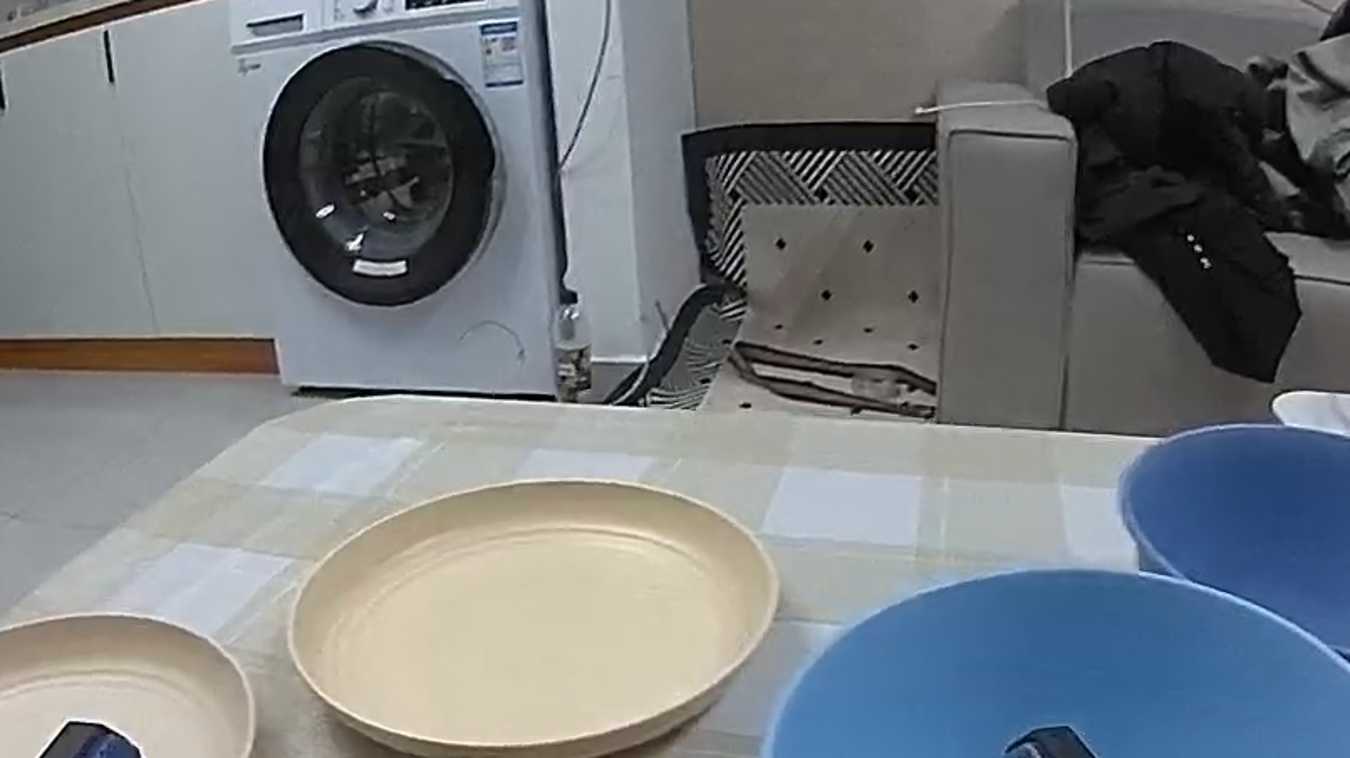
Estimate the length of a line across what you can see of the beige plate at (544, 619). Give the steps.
True span ≈ 21.8 cm
Edge pixels: (290, 623), (770, 623)
Span in pixels = 770 − 290 = 480 px
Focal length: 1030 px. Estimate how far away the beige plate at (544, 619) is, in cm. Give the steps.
Depth = focal length × true span ÷ span in pixels = 1030 × 21.8 ÷ 480 = 46.8 cm
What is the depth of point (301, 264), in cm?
209.5
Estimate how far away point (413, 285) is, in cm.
202.1
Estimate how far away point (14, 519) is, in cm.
196.5
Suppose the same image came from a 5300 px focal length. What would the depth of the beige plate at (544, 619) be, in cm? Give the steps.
Depth = focal length × true span ÷ span in pixels = 5300 × 21.8 ÷ 480 = 240.7 cm
